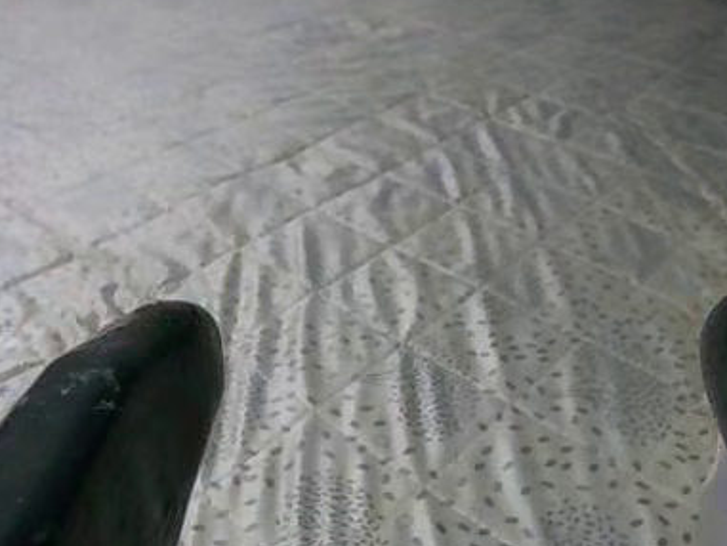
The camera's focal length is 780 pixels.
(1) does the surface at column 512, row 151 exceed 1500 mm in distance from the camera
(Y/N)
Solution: N
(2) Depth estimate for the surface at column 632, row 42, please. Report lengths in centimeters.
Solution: The surface at column 632, row 42 lies at roughly 104.3 cm from the camera.
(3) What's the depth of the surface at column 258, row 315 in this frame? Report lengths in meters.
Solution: Relative to the camera, the surface at column 258, row 315 sits at a depth of 0.621 m.
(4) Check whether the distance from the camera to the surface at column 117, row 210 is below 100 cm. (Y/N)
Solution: Y
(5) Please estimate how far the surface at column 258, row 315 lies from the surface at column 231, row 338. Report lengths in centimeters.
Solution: Between the surface at column 258, row 315 and the surface at column 231, row 338, the distance is 3.2 cm.
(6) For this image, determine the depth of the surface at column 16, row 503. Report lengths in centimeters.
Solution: Looking through the camera, the surface at column 16, row 503 is about 6.1 cm away.
